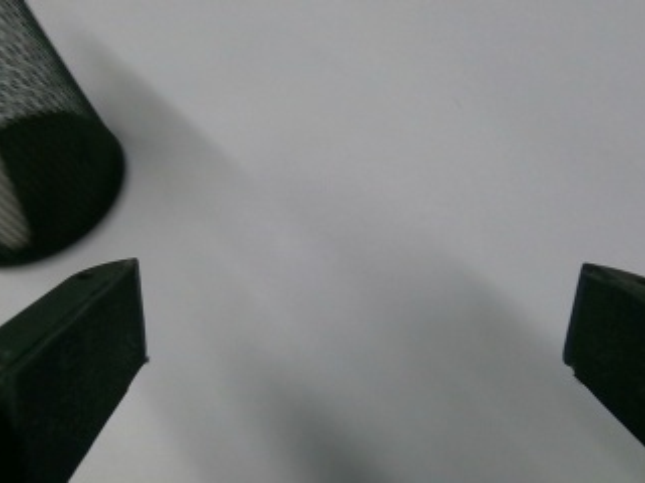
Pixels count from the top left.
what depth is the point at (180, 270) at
About 7 inches.
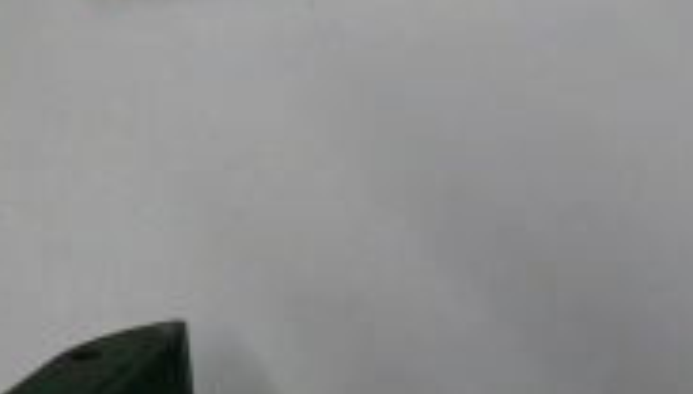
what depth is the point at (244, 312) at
About 4 inches.
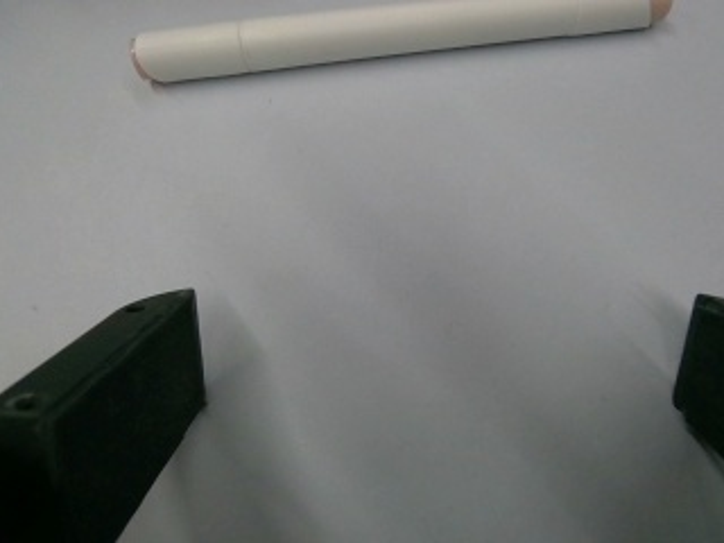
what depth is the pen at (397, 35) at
About 5 inches.
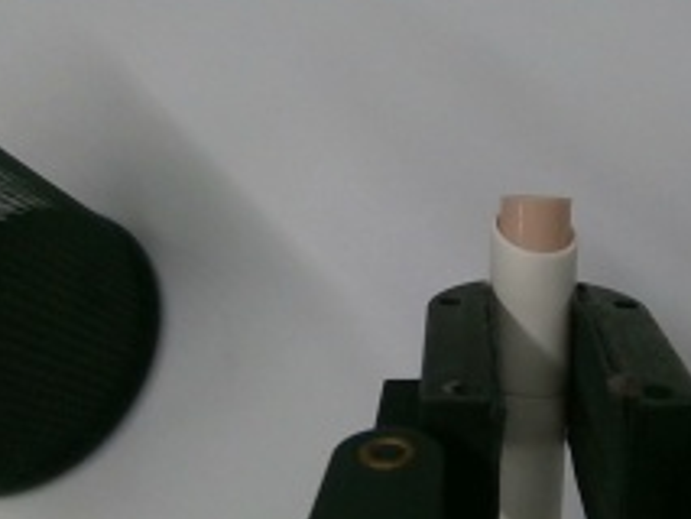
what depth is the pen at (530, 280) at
About 4 inches.
